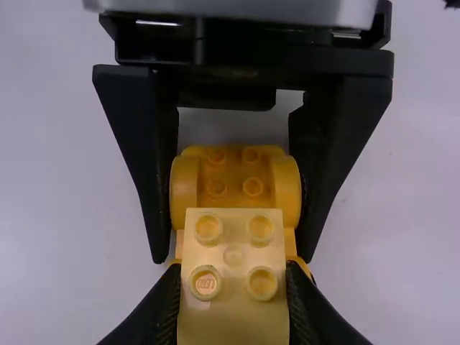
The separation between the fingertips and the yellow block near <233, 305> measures 14 millimetres.
